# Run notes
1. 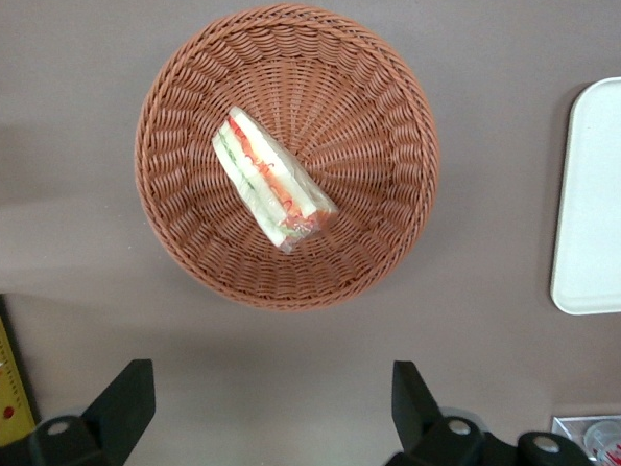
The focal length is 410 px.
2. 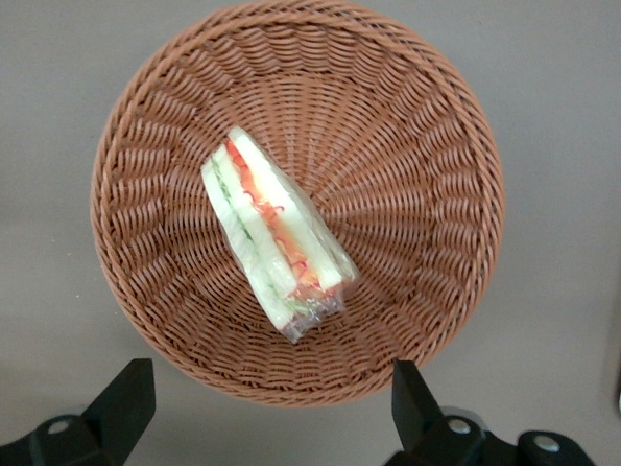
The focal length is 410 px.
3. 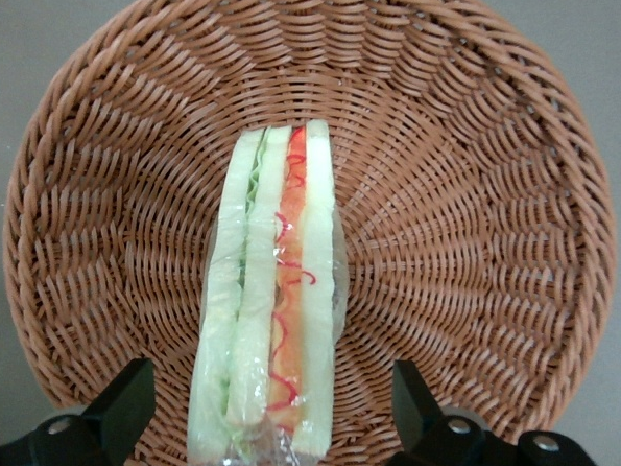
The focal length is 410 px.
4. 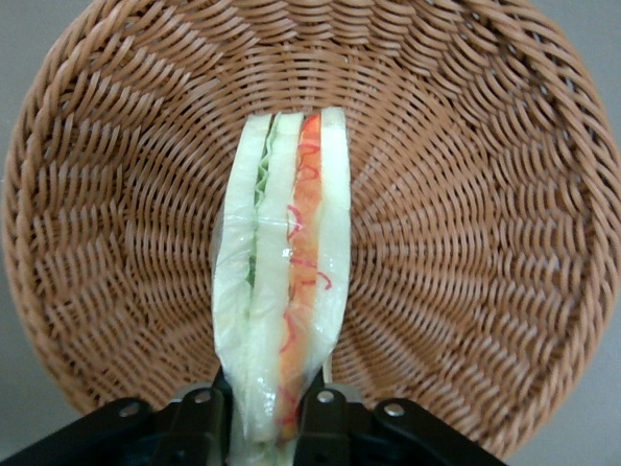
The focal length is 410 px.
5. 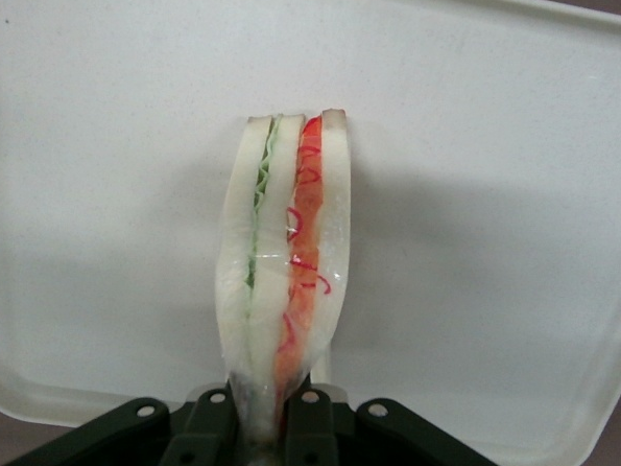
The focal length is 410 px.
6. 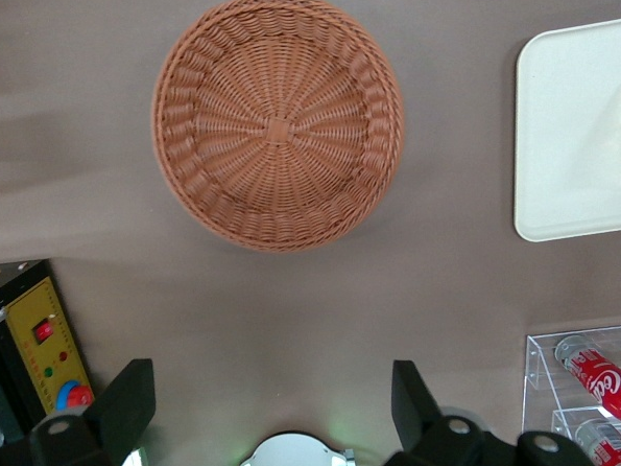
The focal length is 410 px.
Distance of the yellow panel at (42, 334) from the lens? about 549 mm
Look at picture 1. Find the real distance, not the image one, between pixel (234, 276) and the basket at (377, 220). about 165 mm
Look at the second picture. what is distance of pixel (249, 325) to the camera about 345 mm
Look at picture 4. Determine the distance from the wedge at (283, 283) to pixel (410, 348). about 142 mm
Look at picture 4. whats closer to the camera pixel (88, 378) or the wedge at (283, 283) the wedge at (283, 283)
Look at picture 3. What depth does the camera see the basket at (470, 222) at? about 228 mm
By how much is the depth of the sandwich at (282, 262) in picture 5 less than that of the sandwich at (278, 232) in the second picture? 100 mm
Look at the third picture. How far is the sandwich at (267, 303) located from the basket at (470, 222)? about 137 mm
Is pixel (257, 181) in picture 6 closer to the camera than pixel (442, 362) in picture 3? no
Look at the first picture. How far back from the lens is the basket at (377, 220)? about 438 mm
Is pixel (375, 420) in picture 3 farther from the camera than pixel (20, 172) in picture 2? no
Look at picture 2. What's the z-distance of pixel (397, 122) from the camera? about 314 mm
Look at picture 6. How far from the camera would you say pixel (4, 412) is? about 513 mm
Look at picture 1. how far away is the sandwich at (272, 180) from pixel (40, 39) about 287 mm
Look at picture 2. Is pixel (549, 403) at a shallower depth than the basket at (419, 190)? no
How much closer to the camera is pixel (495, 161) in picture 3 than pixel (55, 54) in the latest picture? 277 mm
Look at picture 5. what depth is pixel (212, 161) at about 202 mm
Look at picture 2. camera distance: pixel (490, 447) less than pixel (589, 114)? yes
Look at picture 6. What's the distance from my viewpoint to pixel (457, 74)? about 496 mm
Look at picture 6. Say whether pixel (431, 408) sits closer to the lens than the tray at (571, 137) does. yes
